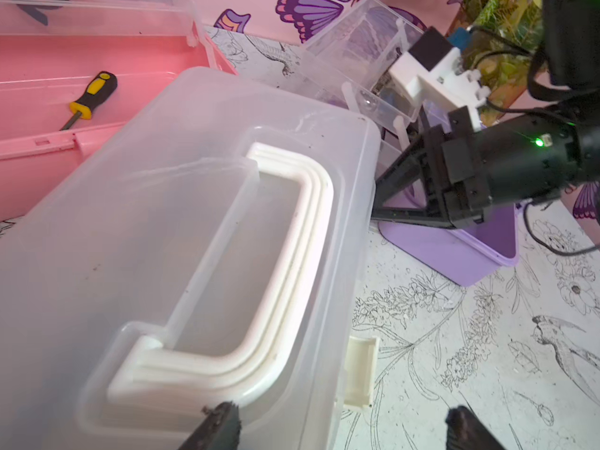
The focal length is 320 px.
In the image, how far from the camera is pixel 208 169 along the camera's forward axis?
152mm

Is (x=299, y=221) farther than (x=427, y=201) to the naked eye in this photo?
No

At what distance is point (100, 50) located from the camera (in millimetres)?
358

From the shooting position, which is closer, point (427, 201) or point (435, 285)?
point (427, 201)

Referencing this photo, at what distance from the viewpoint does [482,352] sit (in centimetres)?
32.6

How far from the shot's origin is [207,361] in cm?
10.6

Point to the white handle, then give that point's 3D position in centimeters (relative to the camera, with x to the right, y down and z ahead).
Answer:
(279, 278), at (-0.7, 1.9, 12.2)

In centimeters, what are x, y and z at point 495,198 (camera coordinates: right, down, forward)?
(13.5, -1.7, 20.2)

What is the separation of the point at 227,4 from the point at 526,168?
503 mm

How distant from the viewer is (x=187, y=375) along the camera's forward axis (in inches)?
4.06

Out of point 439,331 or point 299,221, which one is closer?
point 299,221

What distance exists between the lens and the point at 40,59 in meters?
0.346

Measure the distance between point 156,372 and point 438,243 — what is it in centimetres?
31.0

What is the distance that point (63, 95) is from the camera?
0.347 m

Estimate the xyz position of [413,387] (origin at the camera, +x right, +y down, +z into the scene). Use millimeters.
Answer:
(108, 144, 281)

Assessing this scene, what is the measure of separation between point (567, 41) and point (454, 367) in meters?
0.276

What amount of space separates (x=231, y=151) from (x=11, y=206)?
195mm

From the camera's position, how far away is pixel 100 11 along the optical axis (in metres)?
0.301
